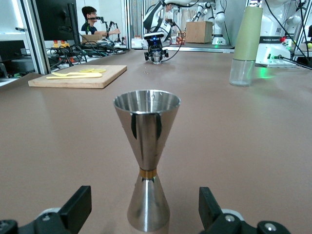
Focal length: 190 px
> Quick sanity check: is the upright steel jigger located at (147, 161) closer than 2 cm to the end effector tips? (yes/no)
no
